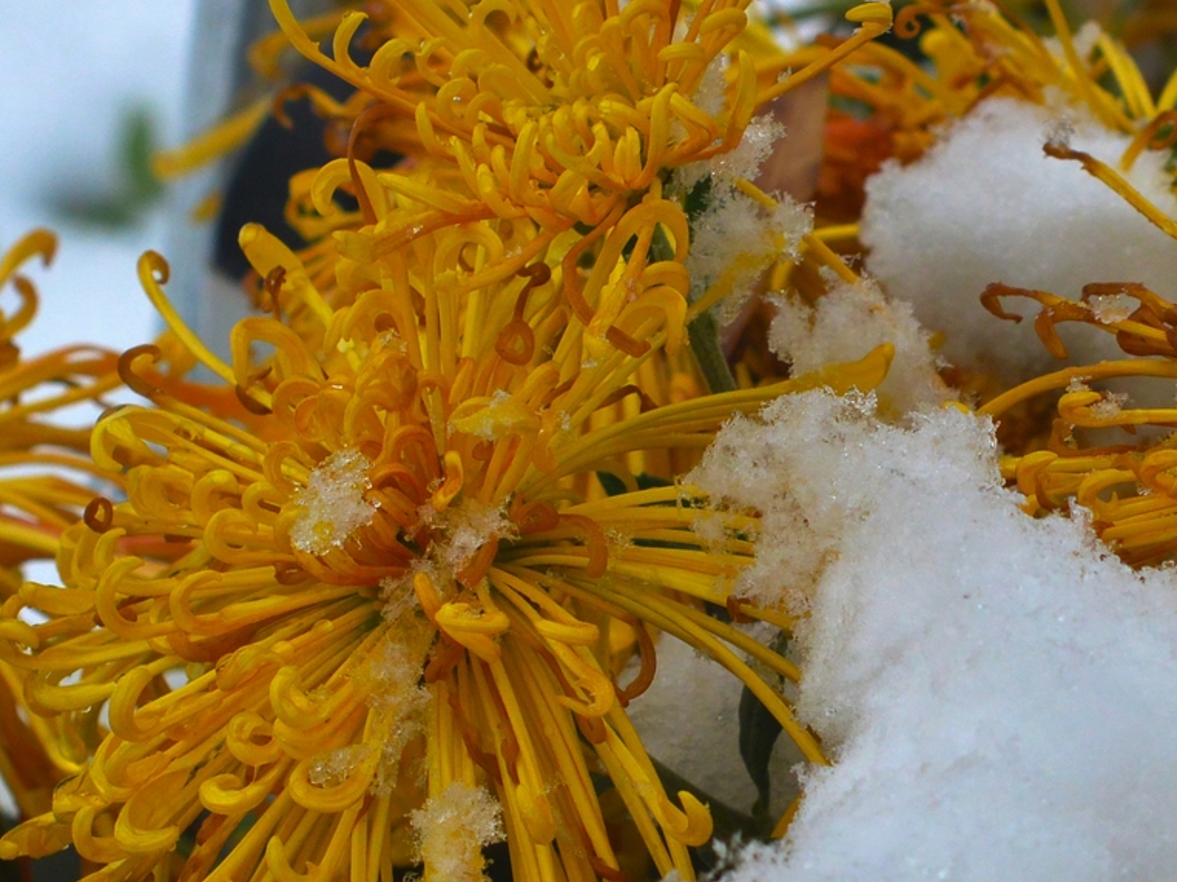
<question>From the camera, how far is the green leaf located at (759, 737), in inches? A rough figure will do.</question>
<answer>14in</answer>
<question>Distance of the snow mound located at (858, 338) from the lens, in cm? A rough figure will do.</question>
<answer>35cm</answer>
